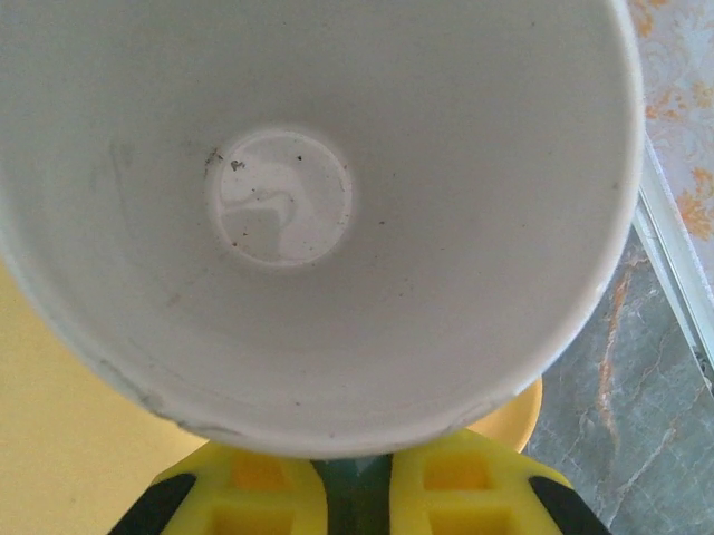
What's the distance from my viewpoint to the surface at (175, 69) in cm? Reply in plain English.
It's 8.9 centimeters away.
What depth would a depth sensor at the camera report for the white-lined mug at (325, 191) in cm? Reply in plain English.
Looks like 14.1 centimeters.
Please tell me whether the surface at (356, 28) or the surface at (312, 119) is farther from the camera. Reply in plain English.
The surface at (312, 119), it's more distant.
